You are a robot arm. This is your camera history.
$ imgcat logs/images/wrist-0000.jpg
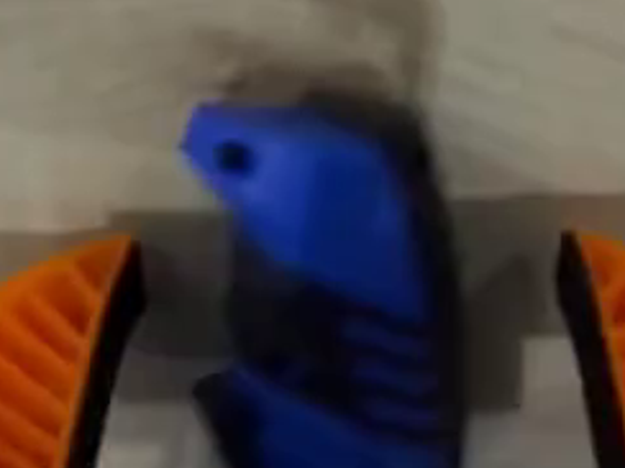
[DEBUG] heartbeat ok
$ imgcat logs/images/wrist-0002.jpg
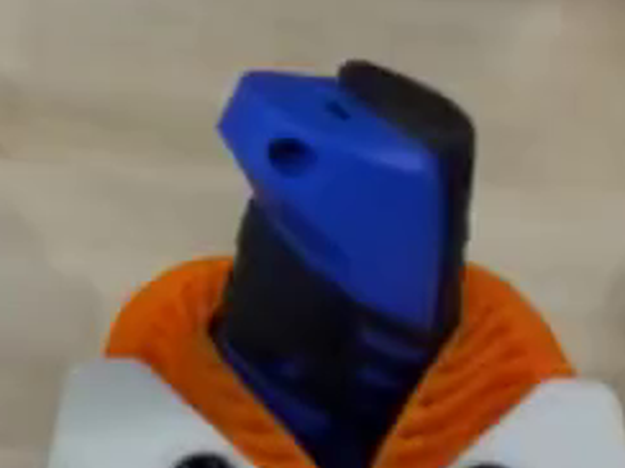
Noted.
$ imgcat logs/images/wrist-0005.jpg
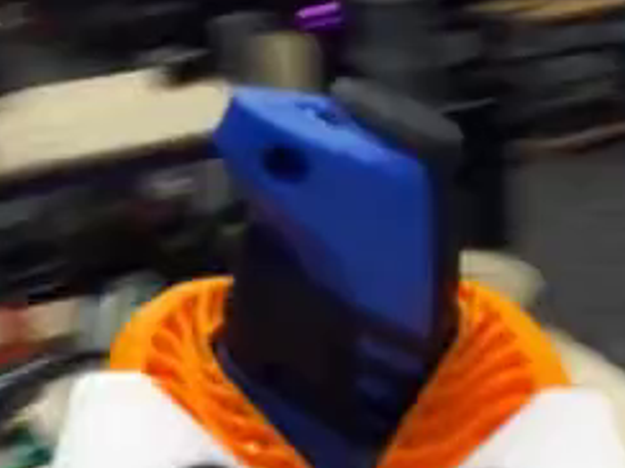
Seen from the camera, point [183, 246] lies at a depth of 108.7 inches.
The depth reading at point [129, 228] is 110.0 inches.
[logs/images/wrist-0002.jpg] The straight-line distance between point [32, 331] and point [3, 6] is 6.6 inches.
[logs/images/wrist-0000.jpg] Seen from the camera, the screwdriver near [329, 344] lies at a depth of 7.4 inches.
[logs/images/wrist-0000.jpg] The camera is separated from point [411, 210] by 7.3 inches.
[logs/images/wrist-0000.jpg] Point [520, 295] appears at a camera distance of 8.3 inches.
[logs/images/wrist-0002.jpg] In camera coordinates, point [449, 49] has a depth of 20.9 inches.
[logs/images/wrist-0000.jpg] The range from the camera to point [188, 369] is 8.5 inches.
